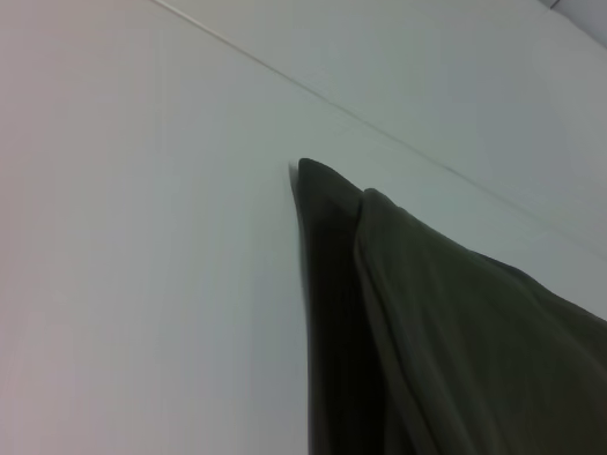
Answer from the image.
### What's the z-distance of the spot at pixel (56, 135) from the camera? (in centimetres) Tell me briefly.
The spot at pixel (56, 135) appears at a camera distance of 24.2 centimetres.

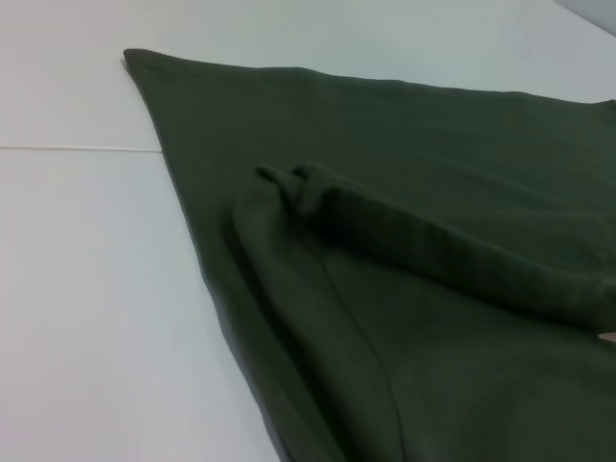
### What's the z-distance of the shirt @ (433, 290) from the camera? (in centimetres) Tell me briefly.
The shirt @ (433, 290) appears at a camera distance of 29.8 centimetres.

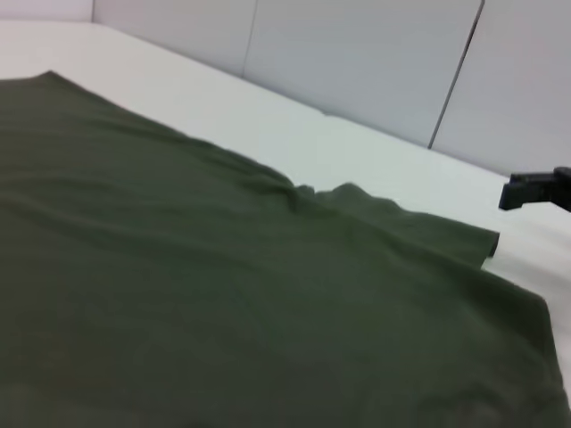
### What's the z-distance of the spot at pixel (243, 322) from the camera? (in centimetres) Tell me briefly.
The spot at pixel (243, 322) appears at a camera distance of 35.7 centimetres.

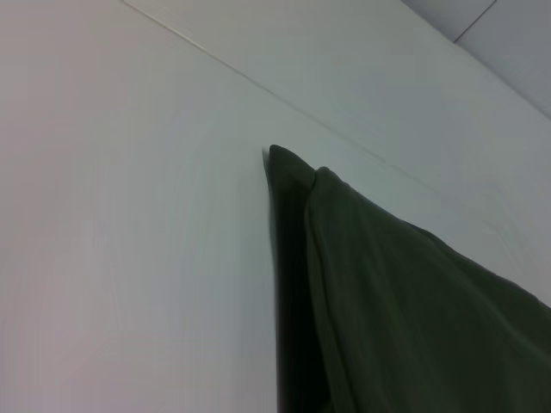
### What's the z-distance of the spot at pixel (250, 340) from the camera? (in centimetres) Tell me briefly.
The spot at pixel (250, 340) appears at a camera distance of 21.8 centimetres.

